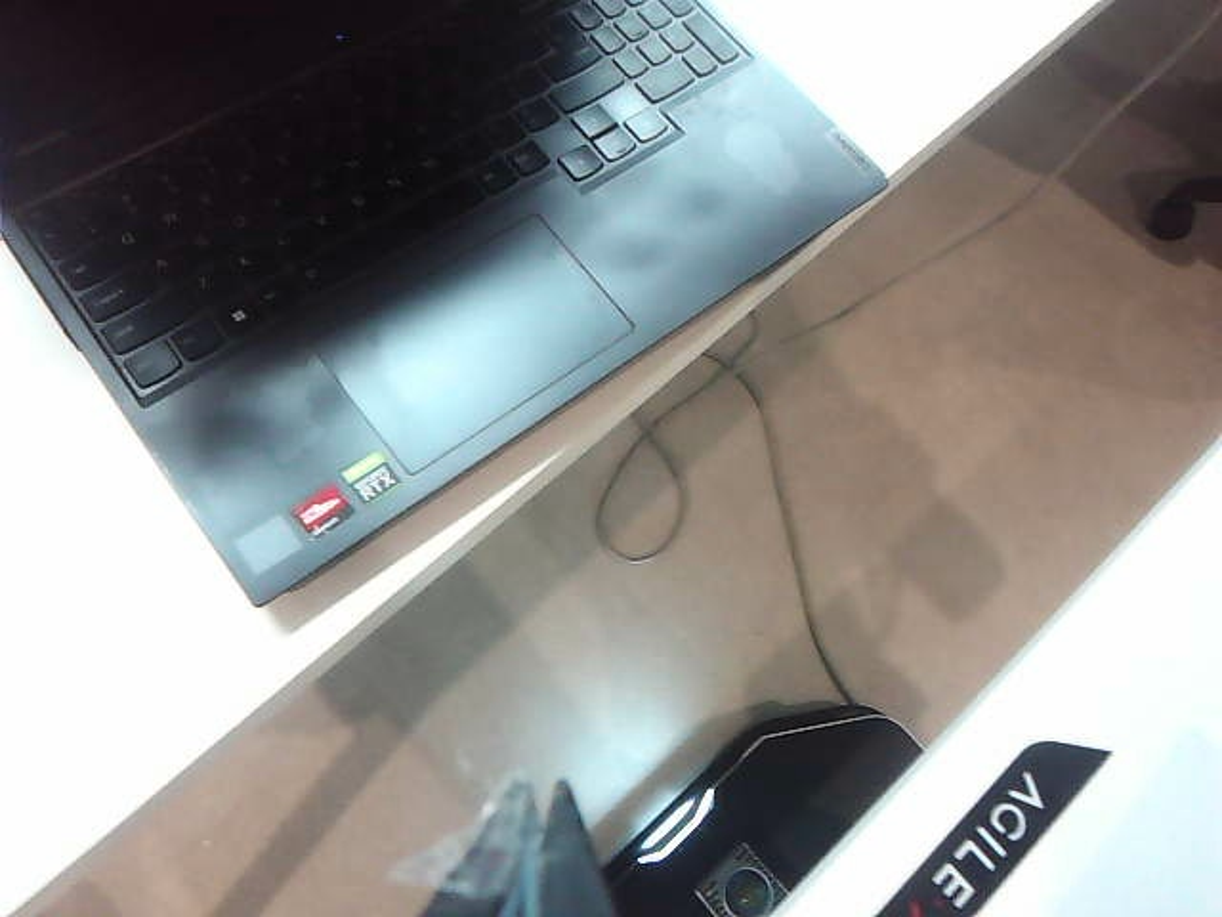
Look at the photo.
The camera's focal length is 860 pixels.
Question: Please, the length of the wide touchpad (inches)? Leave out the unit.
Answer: 5

